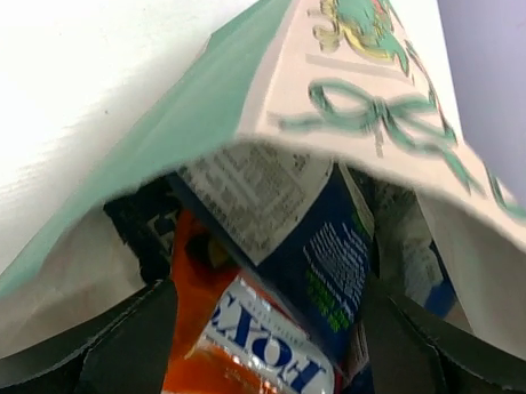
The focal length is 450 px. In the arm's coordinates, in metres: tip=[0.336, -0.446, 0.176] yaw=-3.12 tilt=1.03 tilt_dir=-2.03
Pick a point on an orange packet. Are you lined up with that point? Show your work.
Orange packet: pixel (286, 382)
Where the gripper would land if lowered vertically: (112, 284)
Gap right in the picture ~ 0.055 m
Gap up in the picture ~ -0.045 m
Picture right, in the arm's axes = (cos(yaw), sin(yaw)) = (cos(-3.12), sin(-3.12)) = (-1.000, -0.022)
Picture up, in the arm's axes = (-sin(yaw), cos(yaw)) = (0.022, -1.000)
Move = gap right * picture right + gap up * picture up = 0.055 * (-1.000, -0.022) + (-0.045) * (0.022, -1.000) = (-0.056, 0.044) m
Goal = tip + move = (0.336, -0.446) + (-0.056, 0.044) = (0.280, -0.402) m
Length of the move = sqrt((-0.056)**2 + 0.044**2) = 0.071 m
Lined up (within 0.02 m)? 0.071 >= 0.02, so no
